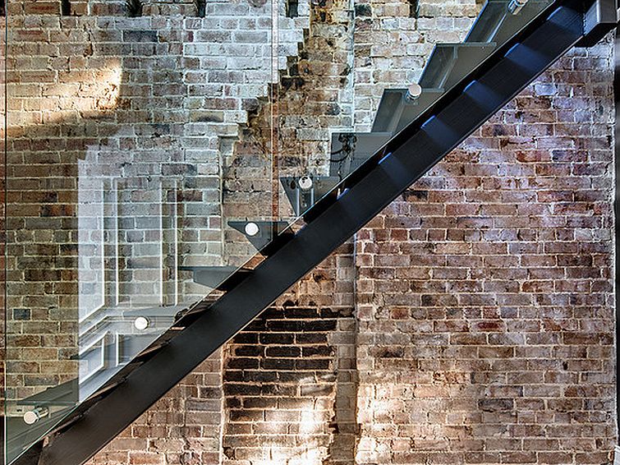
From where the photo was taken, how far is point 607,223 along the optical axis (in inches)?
134

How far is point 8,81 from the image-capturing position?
2371 millimetres

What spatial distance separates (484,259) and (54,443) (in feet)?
8.02

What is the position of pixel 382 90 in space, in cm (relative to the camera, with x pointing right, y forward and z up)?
(31, 245, 60)

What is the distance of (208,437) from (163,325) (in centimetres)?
140

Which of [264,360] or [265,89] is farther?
[264,360]

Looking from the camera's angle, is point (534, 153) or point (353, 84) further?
point (534, 153)

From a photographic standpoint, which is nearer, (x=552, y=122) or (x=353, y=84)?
(x=353, y=84)

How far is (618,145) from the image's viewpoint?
336 cm

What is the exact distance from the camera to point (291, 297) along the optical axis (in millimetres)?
3494

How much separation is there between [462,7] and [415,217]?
1293 mm

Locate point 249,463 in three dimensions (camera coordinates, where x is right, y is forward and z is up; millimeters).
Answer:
(-367, 3454, -1401)

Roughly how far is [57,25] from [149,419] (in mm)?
2228

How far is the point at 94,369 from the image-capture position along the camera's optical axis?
7.52 feet

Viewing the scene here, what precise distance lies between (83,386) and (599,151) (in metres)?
3.05

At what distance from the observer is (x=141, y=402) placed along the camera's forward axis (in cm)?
249

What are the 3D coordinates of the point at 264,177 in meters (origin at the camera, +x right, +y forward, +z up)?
(-0.18, 2.37, 0.22)

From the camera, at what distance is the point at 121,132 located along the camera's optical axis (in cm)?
236

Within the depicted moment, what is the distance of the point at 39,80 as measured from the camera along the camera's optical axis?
2383mm

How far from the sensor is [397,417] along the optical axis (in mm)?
3384

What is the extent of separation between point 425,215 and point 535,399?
1275 millimetres
